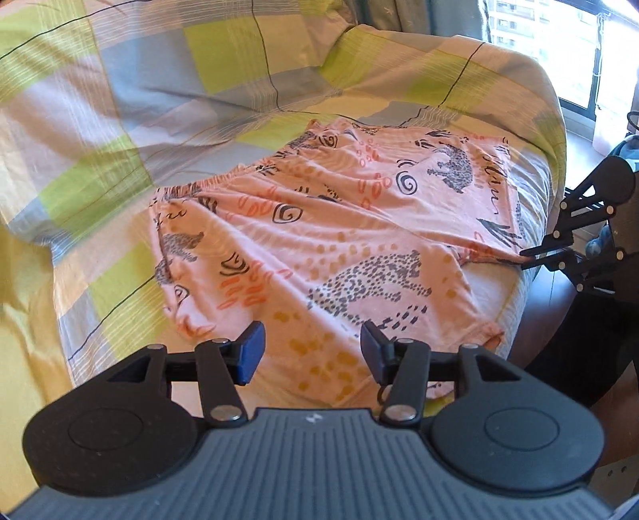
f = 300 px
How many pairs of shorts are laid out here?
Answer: There is one pair of shorts.
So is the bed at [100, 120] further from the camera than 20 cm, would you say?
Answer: Yes
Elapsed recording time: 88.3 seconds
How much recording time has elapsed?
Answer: 88.3 seconds
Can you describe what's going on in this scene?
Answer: A pair of peach-pink shorts with animal prints lies spread out on a bed covered with a checked sheet. A black and grey gripper is in the foreground, and another black gripper reaches in from the right. Daylight comes through a window at the back.
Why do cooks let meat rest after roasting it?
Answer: So it keeps more of its juices.
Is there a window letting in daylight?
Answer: Yes, at the top right.
